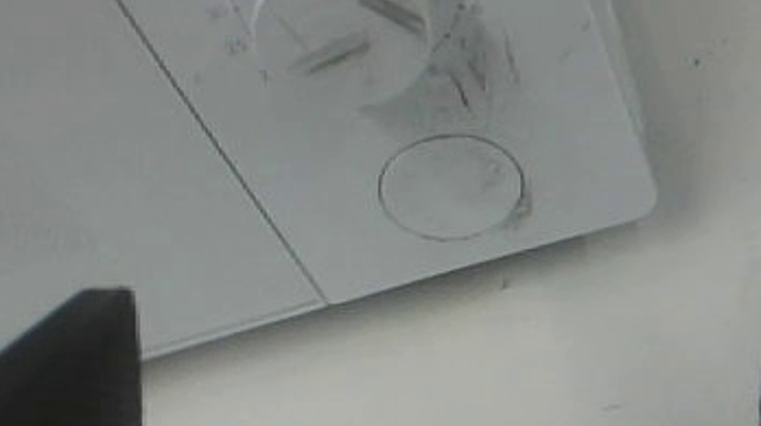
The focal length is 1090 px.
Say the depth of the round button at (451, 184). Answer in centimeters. 26.7
